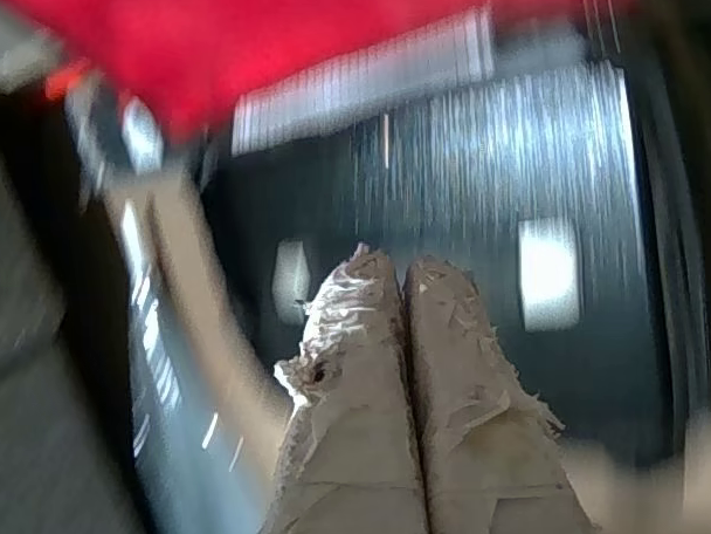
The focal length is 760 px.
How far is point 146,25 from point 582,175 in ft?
0.814

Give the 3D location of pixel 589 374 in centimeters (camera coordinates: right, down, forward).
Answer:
(11.5, 5.3, 36.9)

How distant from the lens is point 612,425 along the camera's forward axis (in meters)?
0.377

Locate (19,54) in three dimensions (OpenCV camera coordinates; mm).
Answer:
(-310, -195, 700)

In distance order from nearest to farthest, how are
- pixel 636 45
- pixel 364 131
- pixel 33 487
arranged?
1. pixel 636 45
2. pixel 364 131
3. pixel 33 487

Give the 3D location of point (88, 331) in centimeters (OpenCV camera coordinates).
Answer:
(-28.7, 7.0, 79.6)

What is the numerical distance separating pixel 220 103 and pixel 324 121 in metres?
0.082

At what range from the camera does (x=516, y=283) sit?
38.2 centimetres

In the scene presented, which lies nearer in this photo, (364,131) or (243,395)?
(364,131)

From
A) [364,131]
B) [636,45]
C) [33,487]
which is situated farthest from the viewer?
[33,487]

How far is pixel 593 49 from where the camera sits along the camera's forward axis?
0.334 meters

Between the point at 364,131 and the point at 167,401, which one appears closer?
the point at 364,131

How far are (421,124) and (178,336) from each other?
49.5 centimetres

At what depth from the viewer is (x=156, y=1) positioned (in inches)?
15.94

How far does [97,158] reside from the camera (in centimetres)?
81.2

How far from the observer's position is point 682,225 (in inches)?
13.03

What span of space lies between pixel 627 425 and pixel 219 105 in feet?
0.989

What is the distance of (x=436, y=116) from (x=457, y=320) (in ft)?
0.990

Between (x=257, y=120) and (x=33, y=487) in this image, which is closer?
(x=257, y=120)

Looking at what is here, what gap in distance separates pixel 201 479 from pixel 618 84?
64.6cm

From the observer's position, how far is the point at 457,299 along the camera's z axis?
10.3cm

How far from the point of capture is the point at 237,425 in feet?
2.647

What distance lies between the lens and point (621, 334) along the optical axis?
0.354m
